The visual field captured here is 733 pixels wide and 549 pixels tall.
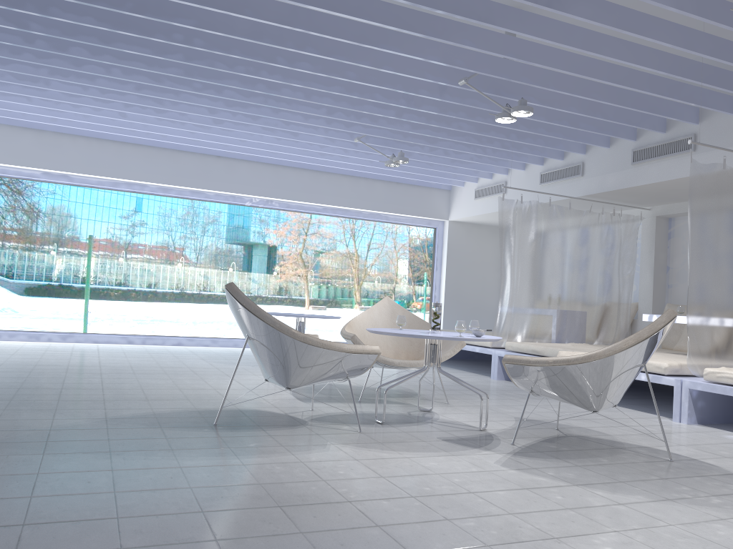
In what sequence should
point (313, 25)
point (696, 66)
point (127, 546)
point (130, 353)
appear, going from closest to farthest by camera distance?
1. point (127, 546)
2. point (313, 25)
3. point (696, 66)
4. point (130, 353)

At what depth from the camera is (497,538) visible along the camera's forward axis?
76.1 inches

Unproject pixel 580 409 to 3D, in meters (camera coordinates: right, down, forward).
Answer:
(1.59, 1.01, 4.74)

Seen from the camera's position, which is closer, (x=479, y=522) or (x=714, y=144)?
(x=479, y=522)

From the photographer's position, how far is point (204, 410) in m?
3.73

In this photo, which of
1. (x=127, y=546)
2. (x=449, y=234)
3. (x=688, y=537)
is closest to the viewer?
(x=127, y=546)

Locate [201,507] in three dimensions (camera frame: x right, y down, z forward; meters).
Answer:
(-0.53, 0.75, 2.05)

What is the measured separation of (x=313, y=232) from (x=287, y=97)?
4993 mm

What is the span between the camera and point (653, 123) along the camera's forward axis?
588 centimetres

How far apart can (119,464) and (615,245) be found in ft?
19.6

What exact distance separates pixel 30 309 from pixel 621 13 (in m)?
8.23

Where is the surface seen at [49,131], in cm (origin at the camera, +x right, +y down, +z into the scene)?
(-368, -166, 736)

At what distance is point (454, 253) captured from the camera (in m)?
9.51

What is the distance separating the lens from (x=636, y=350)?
3106 mm

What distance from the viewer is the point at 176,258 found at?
31.6ft

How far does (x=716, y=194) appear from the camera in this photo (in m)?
4.57

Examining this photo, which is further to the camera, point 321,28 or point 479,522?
point 321,28

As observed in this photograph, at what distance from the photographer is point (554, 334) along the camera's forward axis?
263 inches

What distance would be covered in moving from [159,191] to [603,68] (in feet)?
17.9

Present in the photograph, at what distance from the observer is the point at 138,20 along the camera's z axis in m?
4.42

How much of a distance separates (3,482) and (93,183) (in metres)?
6.14

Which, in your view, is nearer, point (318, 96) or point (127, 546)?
point (127, 546)

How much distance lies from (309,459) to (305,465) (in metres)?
0.10
